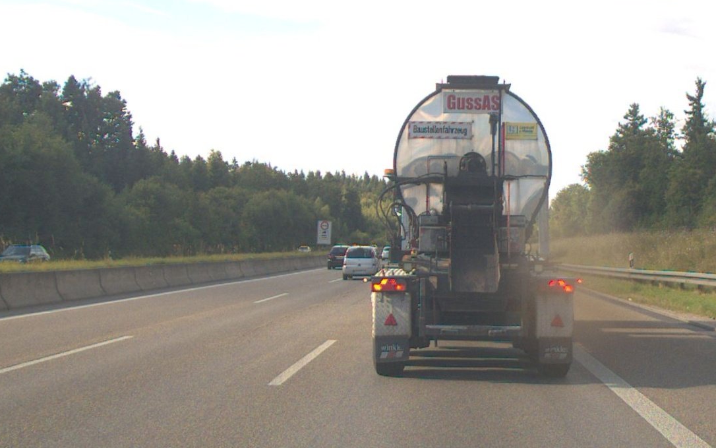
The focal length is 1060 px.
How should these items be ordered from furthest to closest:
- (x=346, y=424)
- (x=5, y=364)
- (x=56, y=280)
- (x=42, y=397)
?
(x=56, y=280) > (x=5, y=364) > (x=42, y=397) > (x=346, y=424)

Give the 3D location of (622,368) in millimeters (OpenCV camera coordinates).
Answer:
(3456, 1805, 13697)

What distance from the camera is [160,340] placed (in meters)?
17.9

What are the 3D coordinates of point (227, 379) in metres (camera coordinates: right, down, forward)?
(-1.51, 1.72, 12.55)

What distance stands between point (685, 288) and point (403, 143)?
21.5 metres

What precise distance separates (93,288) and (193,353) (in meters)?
16.7

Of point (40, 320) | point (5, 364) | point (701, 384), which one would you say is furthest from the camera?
point (40, 320)

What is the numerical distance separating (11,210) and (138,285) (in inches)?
1895

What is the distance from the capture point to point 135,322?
71.2 ft

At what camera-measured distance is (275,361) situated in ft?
47.9

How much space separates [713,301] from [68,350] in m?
16.3

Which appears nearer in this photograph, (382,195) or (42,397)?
(42,397)

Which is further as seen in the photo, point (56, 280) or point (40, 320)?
point (56, 280)

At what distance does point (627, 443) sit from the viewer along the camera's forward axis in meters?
8.30

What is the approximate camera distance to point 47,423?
9345mm

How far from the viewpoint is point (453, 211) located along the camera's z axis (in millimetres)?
12849

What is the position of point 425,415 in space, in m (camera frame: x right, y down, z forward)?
(0.62, 1.68, 9.78)

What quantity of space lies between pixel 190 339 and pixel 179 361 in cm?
360

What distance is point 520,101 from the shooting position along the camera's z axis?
1304 centimetres

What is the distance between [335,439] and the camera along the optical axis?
8534mm

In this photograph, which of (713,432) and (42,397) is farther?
(42,397)

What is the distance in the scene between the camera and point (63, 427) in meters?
9.25

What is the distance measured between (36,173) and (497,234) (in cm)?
7234
